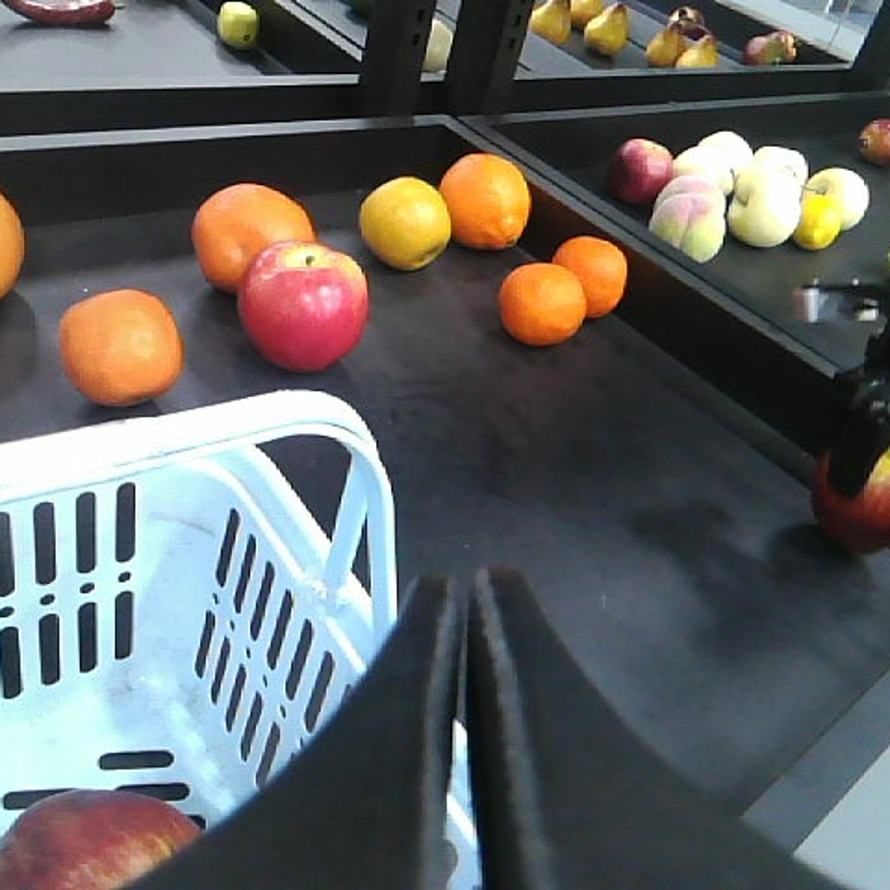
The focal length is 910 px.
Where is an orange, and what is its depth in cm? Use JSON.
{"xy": [119, 334], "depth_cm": 57.5}
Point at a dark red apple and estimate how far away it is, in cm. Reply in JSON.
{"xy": [82, 839], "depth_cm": 33.3}
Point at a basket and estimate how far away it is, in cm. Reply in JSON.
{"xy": [130, 612], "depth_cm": 43.6}
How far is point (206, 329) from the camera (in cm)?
70.9
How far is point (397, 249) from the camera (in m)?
0.82
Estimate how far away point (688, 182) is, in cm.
103.6
